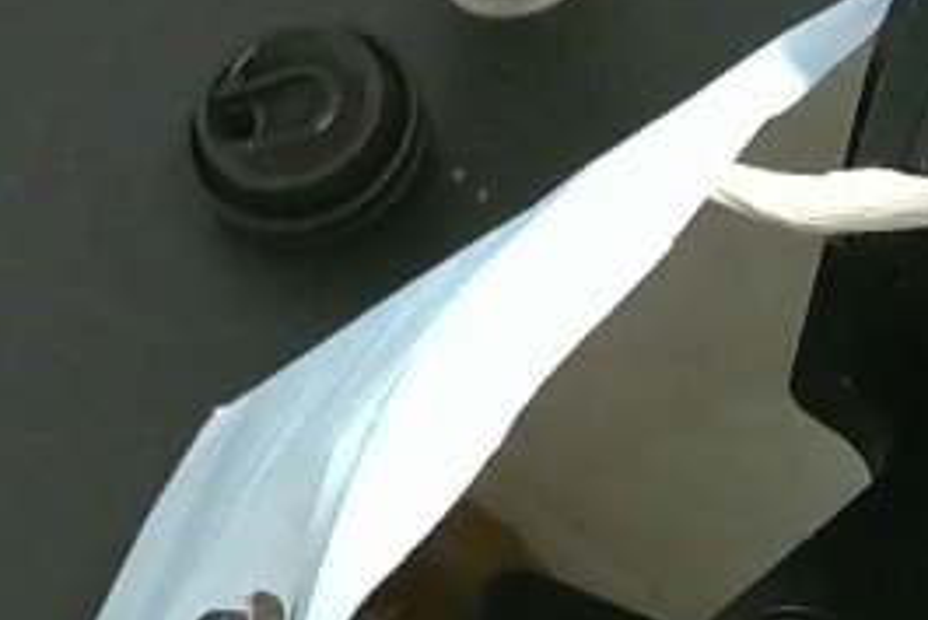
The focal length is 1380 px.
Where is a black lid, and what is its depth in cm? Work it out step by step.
Location: (313, 124)
Opposite edges: (211, 192), (403, 77)
Apparent size = √((403 - 211)² + (192 - 77)²) = 224 px
True size ≈ 8.0 cm
Distance from the camera = focal length · true size / apparent size = 1380 · 8.0 / 224 = 49.3 cm
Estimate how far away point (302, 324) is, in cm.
48.5
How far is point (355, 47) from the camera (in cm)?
50.2
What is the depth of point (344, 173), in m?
0.479
